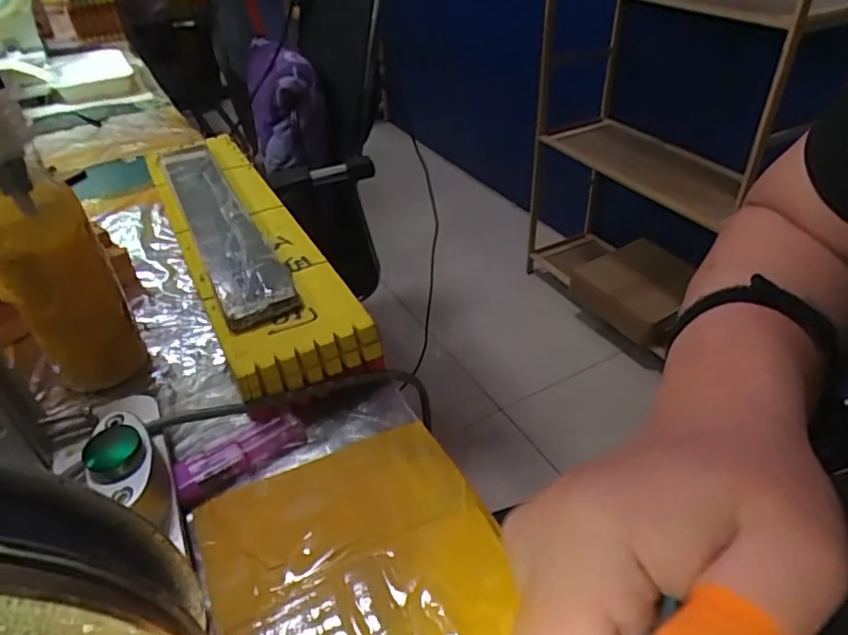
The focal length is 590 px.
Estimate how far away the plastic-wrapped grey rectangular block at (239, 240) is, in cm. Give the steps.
Edge pixels: (197, 147), (269, 322)
Physical size: about 14.0 cm
Apparent size = sqrt((269 - 197)^2 + (322 - 147)^2) = 189 px
Distance from the camera = focal length * physical size / apparent size = 590 * 14.0 / 189 = 43.7 cm
